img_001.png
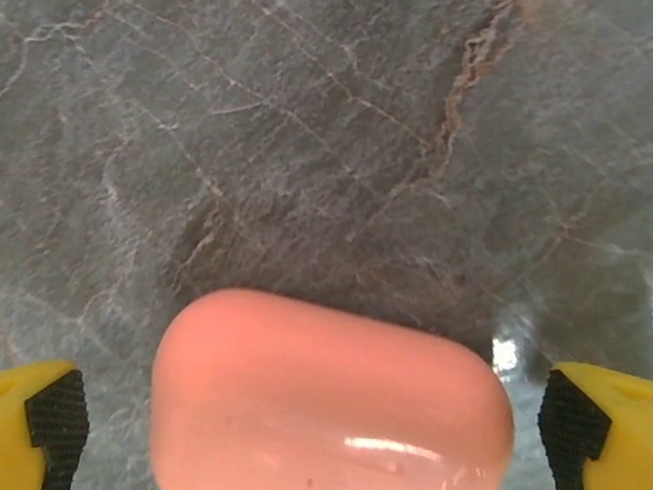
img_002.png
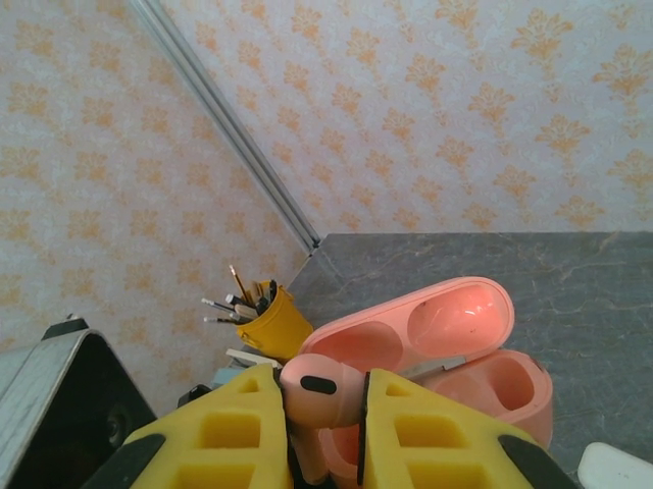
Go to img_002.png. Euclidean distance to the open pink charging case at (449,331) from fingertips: 1.5 inches
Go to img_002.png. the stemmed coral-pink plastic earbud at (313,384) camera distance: 3.2 inches
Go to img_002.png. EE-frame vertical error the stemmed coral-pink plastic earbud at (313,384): 0.4 inches up
